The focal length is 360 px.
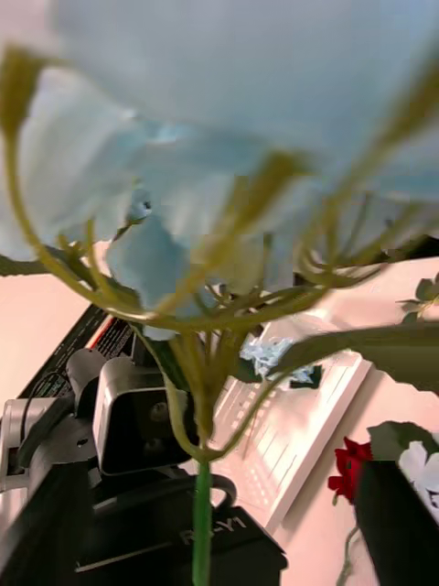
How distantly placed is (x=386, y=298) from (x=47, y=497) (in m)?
0.66

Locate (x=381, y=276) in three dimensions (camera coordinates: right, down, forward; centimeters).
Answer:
(32.9, -3.4, 70.5)

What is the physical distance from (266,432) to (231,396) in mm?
114

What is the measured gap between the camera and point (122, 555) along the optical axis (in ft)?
0.45

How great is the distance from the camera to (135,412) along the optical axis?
0.16 m

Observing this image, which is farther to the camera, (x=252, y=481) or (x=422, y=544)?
(x=252, y=481)

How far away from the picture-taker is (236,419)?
807 mm

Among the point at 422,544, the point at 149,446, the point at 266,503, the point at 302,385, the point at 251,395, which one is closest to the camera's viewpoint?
the point at 422,544

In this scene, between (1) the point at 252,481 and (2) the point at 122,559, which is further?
(1) the point at 252,481

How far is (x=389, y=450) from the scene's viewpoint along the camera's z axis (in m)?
0.35

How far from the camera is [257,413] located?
2.737 ft

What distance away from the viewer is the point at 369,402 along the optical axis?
542mm

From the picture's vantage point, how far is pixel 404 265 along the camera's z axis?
65.6cm

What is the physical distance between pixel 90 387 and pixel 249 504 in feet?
1.60

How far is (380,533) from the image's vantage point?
8.6 centimetres

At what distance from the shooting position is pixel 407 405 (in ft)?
1.56

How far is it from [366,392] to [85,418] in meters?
0.46

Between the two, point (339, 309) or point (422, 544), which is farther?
point (339, 309)

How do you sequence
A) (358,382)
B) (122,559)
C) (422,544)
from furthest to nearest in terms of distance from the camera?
(358,382) → (122,559) → (422,544)

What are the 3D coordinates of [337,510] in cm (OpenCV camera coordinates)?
(16.6, 29.2, 48.1)

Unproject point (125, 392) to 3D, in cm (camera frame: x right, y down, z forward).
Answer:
(-3.8, 4.2, 15.3)

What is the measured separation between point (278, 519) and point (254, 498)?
0.337ft

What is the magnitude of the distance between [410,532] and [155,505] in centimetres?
11.2
